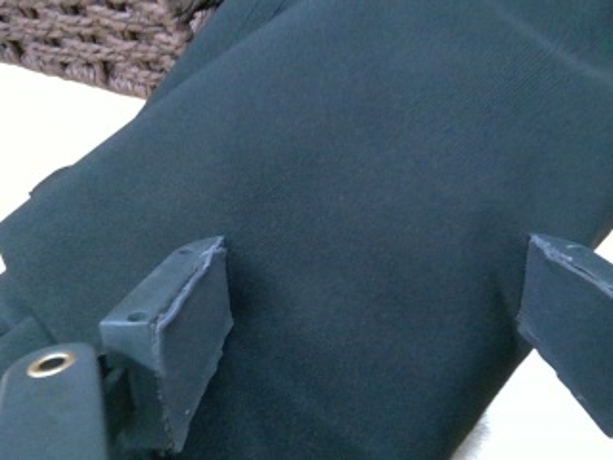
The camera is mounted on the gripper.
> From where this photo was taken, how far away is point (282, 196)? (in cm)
12
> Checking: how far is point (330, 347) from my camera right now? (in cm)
11
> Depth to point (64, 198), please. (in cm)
13
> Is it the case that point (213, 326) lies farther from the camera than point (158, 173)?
no
